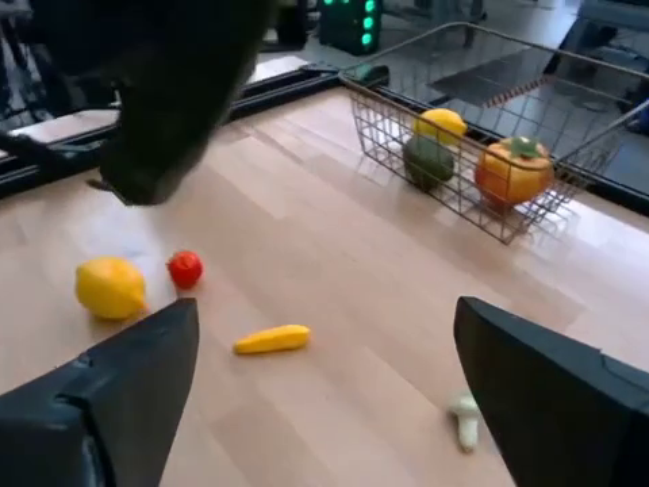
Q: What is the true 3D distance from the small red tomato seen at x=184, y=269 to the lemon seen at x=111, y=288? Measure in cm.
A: 6.9 centimeters.
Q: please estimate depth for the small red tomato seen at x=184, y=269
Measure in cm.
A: 41.7 centimeters.
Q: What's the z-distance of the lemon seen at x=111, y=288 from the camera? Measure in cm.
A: 37.3 centimeters.
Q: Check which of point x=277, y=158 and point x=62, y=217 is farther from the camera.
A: Point x=277, y=158.
